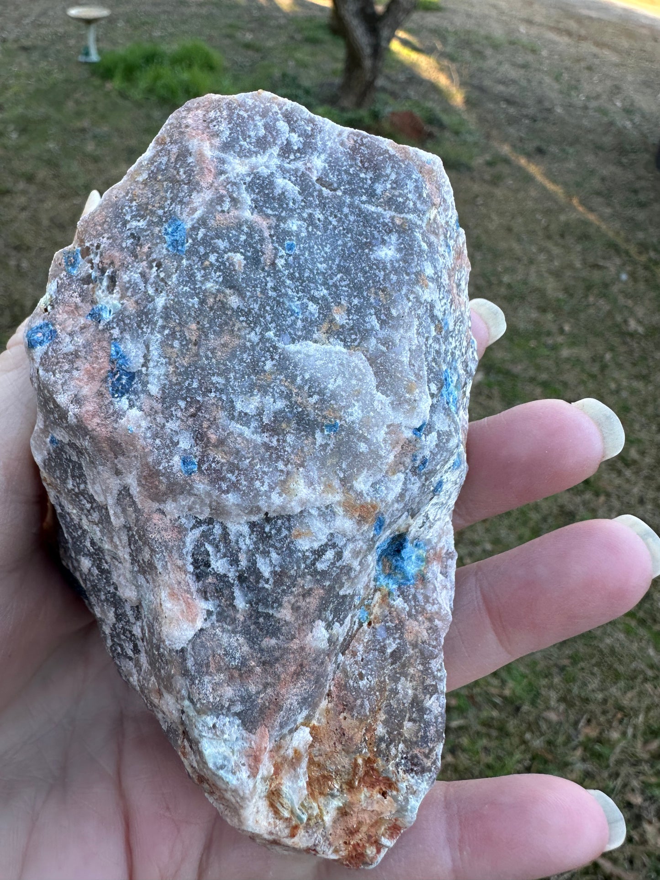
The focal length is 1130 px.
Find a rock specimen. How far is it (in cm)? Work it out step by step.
Location: (268, 456)
Opposite edges: (237, 97), (311, 852)
Size in the image = sqrt((311 - 237)^2 + (852 - 97)^2) = 759 px
Real size: about 10.7 cm
Depth = focal length * real size / size in the image = 1130 * 10.7 / 759 = 15.9 cm
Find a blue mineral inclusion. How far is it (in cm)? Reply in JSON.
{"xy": [398, 561], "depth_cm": 17.0}
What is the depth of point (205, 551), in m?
0.16
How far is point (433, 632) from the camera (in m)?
0.17
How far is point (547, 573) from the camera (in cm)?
18.2
